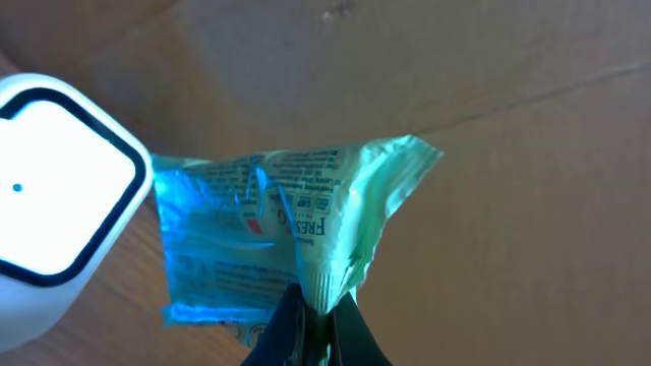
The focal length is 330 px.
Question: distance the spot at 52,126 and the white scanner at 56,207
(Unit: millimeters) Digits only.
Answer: 41

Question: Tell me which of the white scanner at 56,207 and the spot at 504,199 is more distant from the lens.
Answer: spot at 504,199

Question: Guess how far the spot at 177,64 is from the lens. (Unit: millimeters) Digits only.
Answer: 232

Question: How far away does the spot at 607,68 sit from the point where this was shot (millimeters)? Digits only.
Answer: 202

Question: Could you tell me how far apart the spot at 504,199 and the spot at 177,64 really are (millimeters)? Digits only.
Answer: 270

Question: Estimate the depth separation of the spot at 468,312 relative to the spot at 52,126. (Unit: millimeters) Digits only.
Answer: 183

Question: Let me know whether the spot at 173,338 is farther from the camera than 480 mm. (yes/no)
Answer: no

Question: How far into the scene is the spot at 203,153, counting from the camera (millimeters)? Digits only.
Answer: 268

